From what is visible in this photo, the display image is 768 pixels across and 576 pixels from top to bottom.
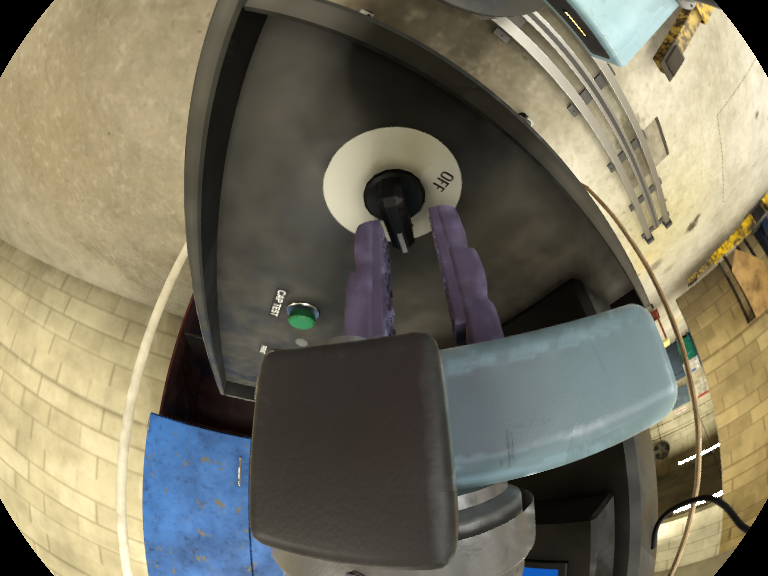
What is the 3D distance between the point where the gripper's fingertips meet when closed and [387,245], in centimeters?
0.7

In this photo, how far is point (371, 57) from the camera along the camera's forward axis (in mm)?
77

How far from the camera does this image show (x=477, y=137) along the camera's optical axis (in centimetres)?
10.8

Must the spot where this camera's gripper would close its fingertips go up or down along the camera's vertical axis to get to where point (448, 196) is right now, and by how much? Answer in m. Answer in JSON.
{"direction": "up", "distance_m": 0.025}

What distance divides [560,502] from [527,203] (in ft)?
0.750

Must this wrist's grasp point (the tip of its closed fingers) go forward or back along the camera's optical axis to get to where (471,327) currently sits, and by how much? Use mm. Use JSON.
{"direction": "back", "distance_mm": 45}

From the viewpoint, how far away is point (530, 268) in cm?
19.1

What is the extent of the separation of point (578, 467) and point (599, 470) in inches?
0.77

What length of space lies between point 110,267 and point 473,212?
241.9 cm

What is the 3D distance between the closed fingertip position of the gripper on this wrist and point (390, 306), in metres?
0.039

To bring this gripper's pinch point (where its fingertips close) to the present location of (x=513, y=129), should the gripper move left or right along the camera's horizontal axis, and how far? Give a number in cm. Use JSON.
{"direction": "right", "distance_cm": 4.7}

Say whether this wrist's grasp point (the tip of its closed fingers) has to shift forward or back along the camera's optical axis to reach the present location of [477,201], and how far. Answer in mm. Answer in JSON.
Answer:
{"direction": "forward", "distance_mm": 24}

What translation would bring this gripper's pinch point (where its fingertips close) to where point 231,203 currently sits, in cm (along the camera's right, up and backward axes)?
(-9.0, 2.4, -1.5)

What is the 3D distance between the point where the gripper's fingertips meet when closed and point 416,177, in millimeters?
33

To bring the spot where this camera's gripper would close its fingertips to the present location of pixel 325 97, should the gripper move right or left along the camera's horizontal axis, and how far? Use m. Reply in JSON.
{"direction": "left", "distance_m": 0.026}

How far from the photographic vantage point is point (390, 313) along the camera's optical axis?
9.1 cm

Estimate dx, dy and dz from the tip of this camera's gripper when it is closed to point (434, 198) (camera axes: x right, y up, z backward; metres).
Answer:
(0.027, 0.024, -0.021)

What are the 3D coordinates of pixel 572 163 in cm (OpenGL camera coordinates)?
(83.9, 55.4, -87.4)

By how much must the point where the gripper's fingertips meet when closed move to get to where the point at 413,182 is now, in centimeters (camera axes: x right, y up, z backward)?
(1.3, 2.5, -0.3)

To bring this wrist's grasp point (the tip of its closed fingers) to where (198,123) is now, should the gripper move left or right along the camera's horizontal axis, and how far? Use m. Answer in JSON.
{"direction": "left", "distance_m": 0.069}
